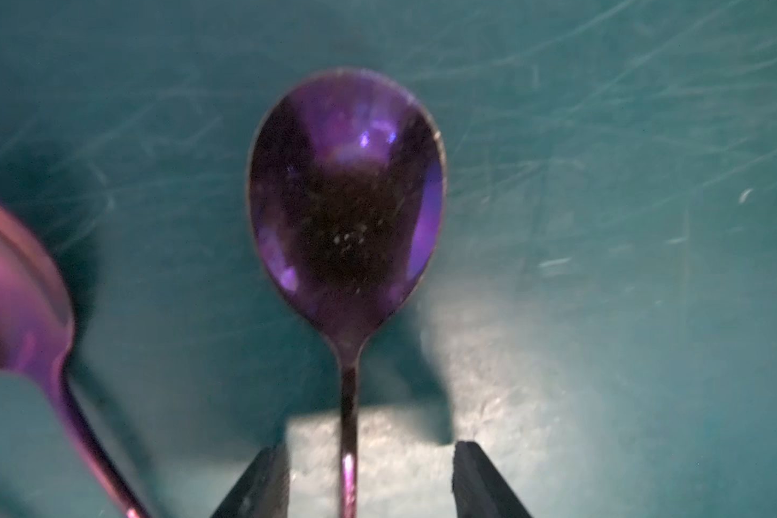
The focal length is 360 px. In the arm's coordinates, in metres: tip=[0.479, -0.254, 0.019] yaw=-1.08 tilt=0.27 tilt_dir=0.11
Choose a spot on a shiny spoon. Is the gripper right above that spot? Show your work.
Shiny spoon: at (348, 157)
Going straight down, the gripper lands at: (373, 420)
Offset right in the picture ≈ -0.006 m
Offset up in the picture ≈ 0.067 m
Picture right, in the arm's axes = (cos(yaw), sin(yaw)) = (cos(-1.08), sin(-1.08)) = (0.471, -0.882)
Picture up, in the arm's axes = (-sin(yaw), cos(yaw)) = (0.882, 0.471)
Move = offset right · picture right + offset up · picture up = -0.006 · (0.471, -0.882) + 0.067 · (0.882, 0.471) = (0.056, 0.037) m
New position = tip + move = (0.479, -0.254) + (0.056, 0.037) = (0.535, -0.217) m
Length of the move = √(0.056² + 0.037²) = 0.067 m
Lined up (within 0.02 m)? 0.067 ≥ 0.02, so no
